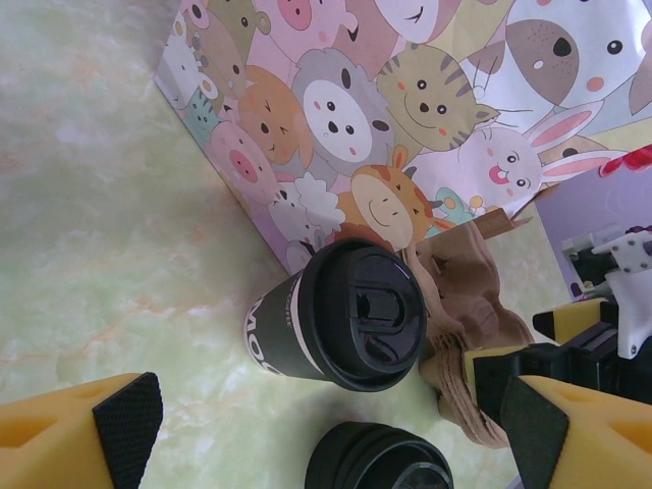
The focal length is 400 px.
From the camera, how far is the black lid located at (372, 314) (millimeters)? Around 213mm.
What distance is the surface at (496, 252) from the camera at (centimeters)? Around 53.6cm.
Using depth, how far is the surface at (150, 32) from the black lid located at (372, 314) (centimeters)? Around 30.0cm.
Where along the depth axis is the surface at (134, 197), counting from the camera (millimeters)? Around 286mm.
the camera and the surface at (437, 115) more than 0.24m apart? No.
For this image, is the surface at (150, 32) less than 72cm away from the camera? Yes.
